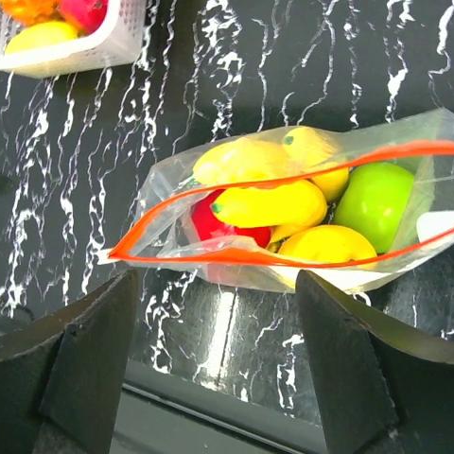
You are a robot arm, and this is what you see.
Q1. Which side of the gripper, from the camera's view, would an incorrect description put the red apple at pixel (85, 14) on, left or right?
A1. Right

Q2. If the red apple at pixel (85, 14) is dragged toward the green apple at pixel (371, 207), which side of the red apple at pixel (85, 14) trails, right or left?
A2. Left

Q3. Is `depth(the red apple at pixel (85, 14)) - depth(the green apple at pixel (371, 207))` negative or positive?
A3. Positive

